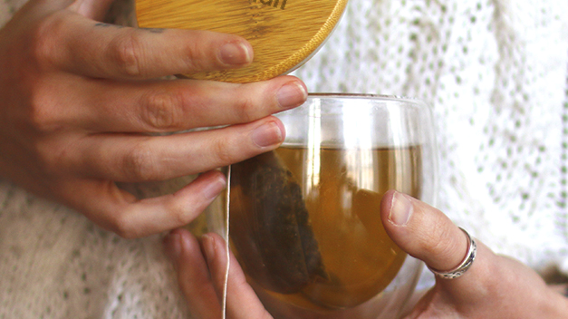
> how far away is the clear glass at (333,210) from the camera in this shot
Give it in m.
0.265 metres
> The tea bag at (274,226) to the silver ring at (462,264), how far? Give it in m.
0.076 metres
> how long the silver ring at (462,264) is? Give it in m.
0.018 metres
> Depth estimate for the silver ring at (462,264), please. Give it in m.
0.285 metres
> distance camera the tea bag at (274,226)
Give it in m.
0.269 metres
